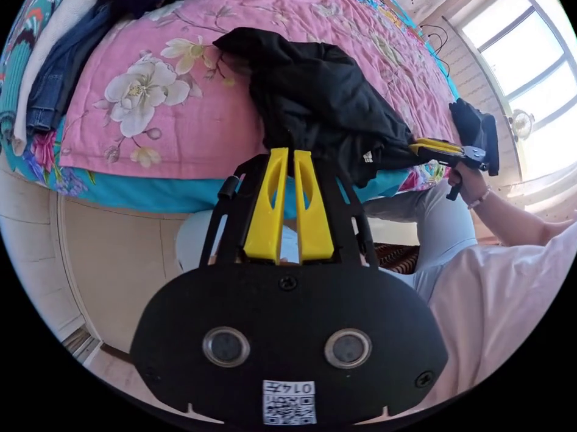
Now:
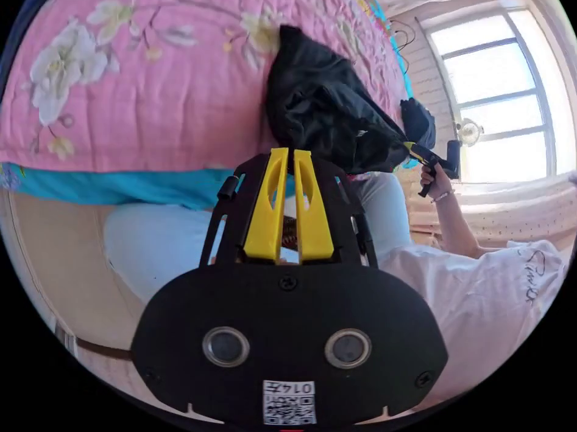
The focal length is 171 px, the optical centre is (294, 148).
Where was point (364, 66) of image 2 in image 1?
[407, 75]
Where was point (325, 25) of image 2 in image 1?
[362, 43]
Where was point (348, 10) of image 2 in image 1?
[379, 25]
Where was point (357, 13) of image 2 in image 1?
[388, 26]
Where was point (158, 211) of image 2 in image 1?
hidden
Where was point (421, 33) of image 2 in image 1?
[452, 31]
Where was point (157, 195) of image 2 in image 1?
hidden
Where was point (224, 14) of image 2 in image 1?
hidden
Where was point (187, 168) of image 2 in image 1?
hidden
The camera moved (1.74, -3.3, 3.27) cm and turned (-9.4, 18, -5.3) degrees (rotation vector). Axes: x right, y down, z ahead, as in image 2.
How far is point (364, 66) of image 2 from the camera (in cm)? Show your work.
In image 1: (407, 75)
Lens distortion: too large to triangulate
Estimated depth: about 58.3 cm
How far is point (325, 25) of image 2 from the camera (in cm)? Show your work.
In image 1: (362, 43)
Lens distortion: too large to triangulate
Estimated depth: about 46.0 cm
